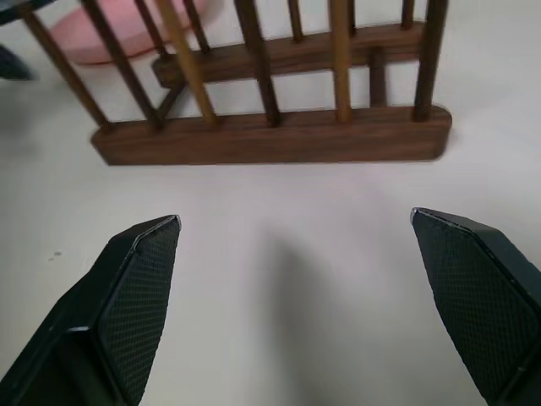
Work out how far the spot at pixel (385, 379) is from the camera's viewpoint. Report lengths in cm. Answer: 10.8 centimeters
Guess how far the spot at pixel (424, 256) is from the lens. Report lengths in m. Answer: 0.094 meters
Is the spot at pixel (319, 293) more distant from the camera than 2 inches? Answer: yes
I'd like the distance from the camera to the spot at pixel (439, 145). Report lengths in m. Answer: 0.157 meters
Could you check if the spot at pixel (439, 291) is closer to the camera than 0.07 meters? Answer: no
